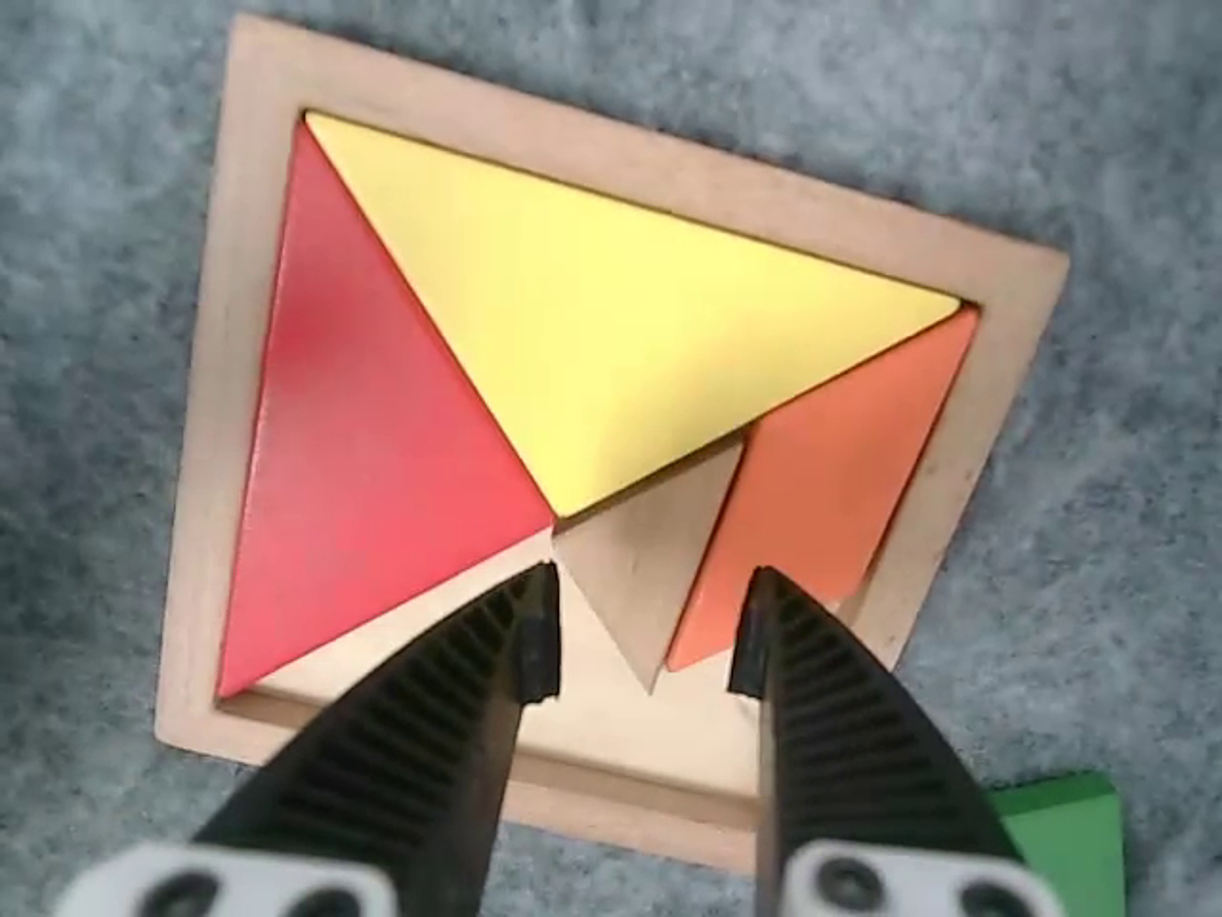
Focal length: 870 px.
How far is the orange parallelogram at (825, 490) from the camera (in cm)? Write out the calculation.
Physical size ≈ 2.6 cm
Edges: (744, 454), (890, 520)
Size in pixels = √((890 - 744)² + (520 - 454)²) = 160 px
Depth = focal length · physical size / size in pixels = 870 · 2.6 / 160 = 14.1 cm
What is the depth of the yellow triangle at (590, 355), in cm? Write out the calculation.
Physical size ≈ 4.7 cm
Edges: (548, 501), (633, 207)
Size in pixels = √((633 - 548)² + (501 - 207)²) = 306 px
Depth = focal length · physical size / size in pixels = 870 · 4.7 / 306 = 13.4 cm
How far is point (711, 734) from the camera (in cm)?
16.0
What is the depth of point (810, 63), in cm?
12.7
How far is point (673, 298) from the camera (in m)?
0.13
